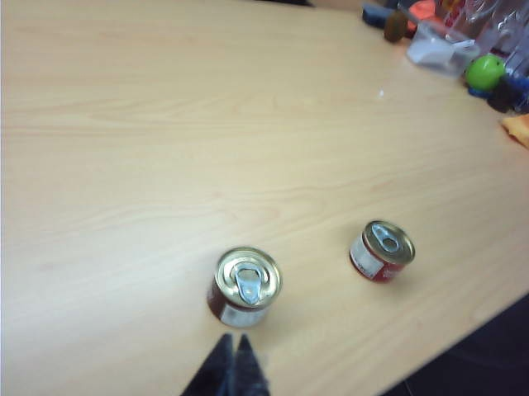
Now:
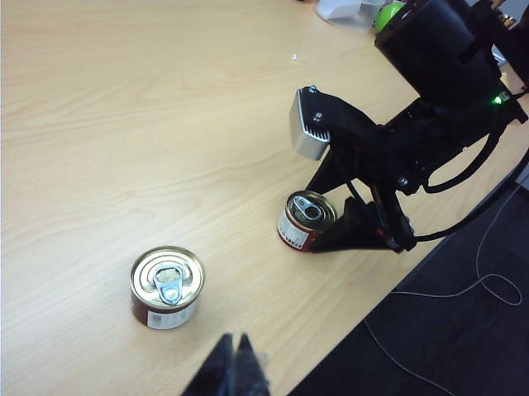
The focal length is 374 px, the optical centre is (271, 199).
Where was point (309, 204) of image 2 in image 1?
[387, 235]
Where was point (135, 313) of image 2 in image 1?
[211, 305]
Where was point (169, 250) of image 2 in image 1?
[253, 252]
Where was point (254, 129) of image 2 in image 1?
[336, 155]
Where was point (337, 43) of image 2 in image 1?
[425, 86]
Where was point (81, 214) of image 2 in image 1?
[174, 205]
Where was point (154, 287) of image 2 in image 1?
[235, 283]
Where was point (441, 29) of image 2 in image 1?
moved
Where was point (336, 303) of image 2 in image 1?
[403, 340]
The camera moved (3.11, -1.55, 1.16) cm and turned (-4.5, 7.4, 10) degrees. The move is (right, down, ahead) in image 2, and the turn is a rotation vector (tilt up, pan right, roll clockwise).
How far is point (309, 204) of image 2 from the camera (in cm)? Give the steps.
Match in image 1: (387, 235)
Lens distortion: small
Without the rotation = (387, 235) rotated by (4.5, -7.4, -10) degrees = (338, 189)
Shift in x = 338 - 309 = 29 px
Pixels from centre = 338 - 271 = 67 px
Depth = (focal length · move right - pixels from centre · move ahead) / shift = (374 · 3.11 - 67 · 1.16) / 29 = (1163.14 - 77.72) / 29 = 1085.42 / 29 = 37.4 cm
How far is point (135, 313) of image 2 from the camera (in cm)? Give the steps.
Match in image 1: (211, 305)
Lens distortion: small
Without the rotation = (211, 305) rotated by (4.5, -7.4, -10) degrees = (179, 289)
Shift in x = 179 - 135 = 44 px
Pixels from centre = 179 - 271 = -92 px
Depth = (focal length · move right - pixels from centre · move ahead) / shift = (374 · 3.11 - (-92) · 1.16) / 44 = (1163.14 - (-106.72)) / 44 = 1269.86 / 44 = 28.9 cm
